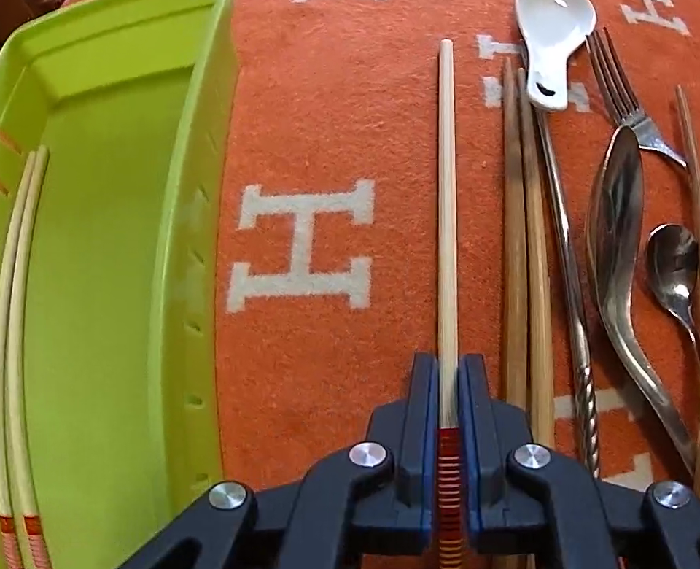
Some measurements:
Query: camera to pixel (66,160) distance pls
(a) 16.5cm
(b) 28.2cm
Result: (a)
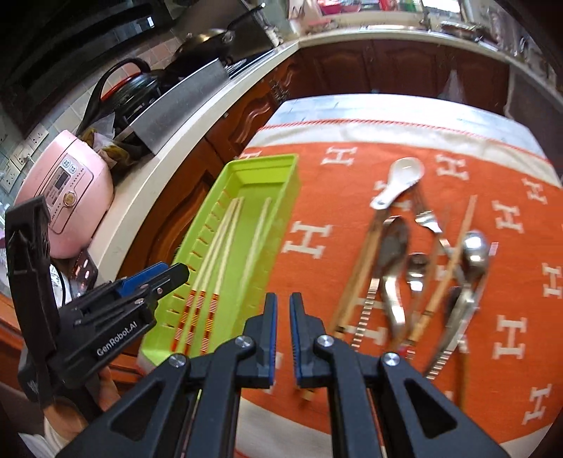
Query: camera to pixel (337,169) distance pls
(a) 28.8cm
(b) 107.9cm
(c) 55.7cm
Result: (a)
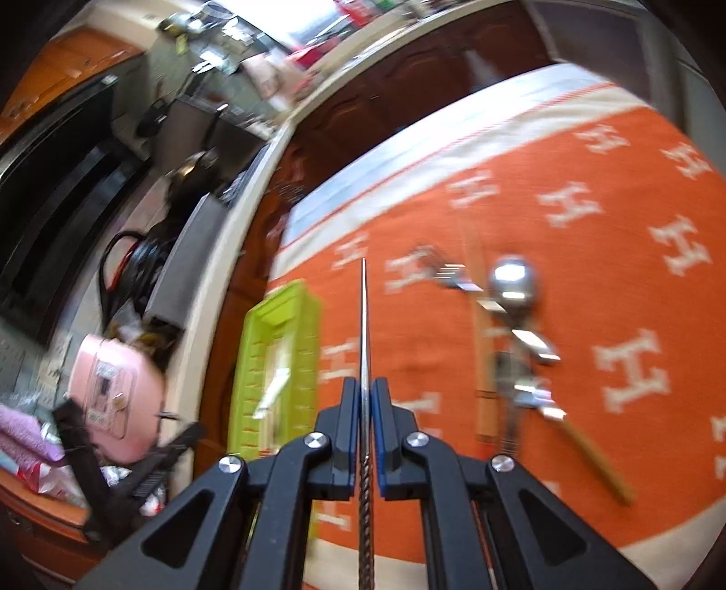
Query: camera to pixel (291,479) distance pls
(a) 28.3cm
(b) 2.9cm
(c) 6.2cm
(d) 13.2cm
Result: (c)
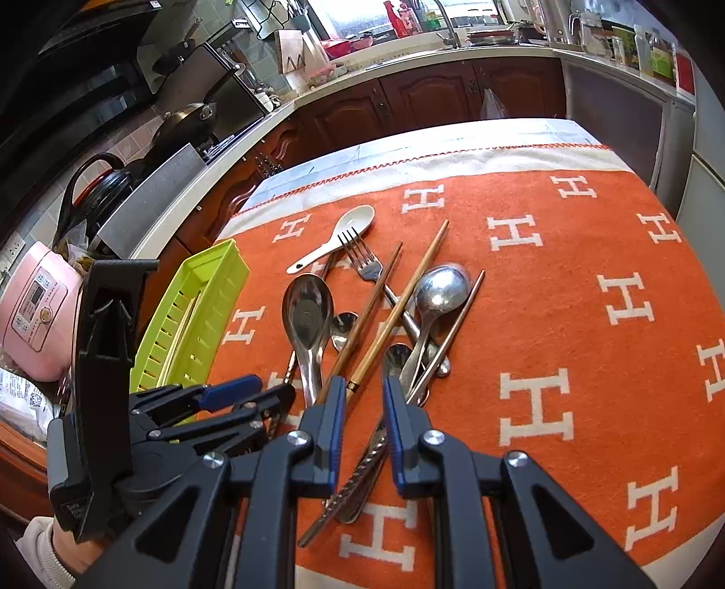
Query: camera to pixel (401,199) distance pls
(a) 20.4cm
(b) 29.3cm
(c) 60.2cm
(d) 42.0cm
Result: (b)
